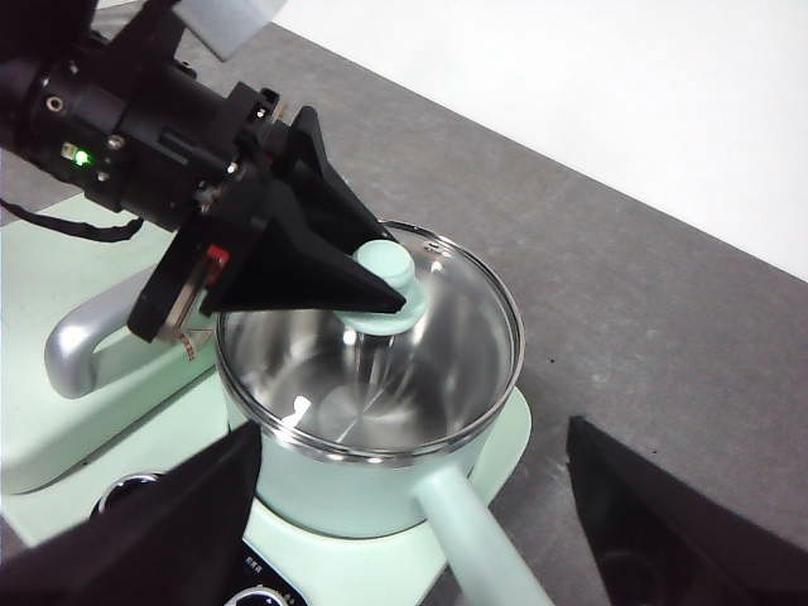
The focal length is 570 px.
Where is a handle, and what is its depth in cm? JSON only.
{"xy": [493, 573], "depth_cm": 24.0}
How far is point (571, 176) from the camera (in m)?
0.700
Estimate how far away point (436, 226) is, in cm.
59.5
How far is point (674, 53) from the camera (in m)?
0.579
